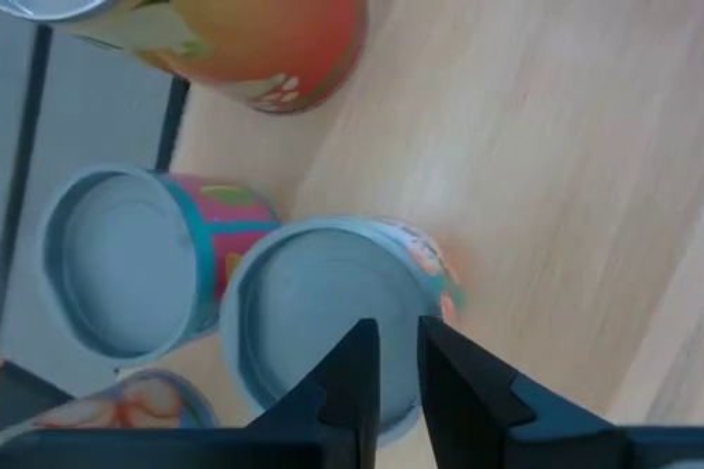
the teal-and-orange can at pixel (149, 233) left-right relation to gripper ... left
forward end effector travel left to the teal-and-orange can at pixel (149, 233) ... 4.2 cm
